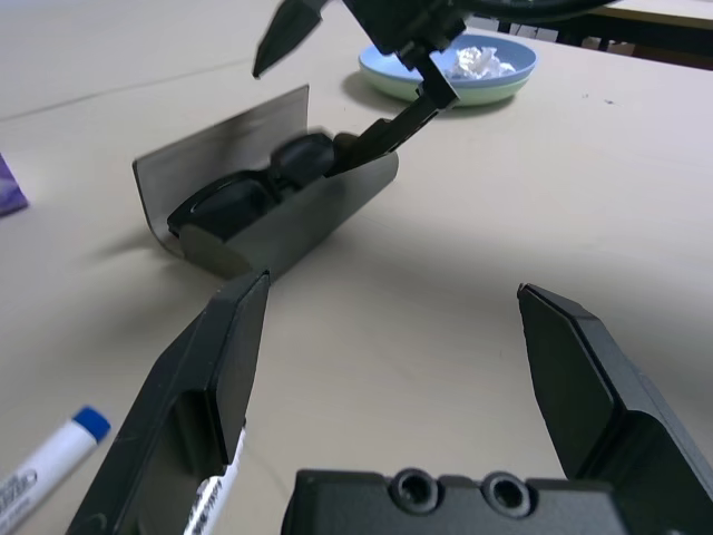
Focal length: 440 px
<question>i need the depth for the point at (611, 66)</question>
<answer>About 568 millimetres</answer>
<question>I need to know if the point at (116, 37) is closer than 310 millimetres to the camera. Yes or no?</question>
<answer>No</answer>
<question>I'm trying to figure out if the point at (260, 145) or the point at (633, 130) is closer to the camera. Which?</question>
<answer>The point at (260, 145)</answer>
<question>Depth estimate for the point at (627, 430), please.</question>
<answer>About 77 millimetres</answer>
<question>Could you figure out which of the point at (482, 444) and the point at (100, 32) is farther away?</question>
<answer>The point at (100, 32)</answer>
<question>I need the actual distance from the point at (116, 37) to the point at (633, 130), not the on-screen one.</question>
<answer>About 653 millimetres</answer>
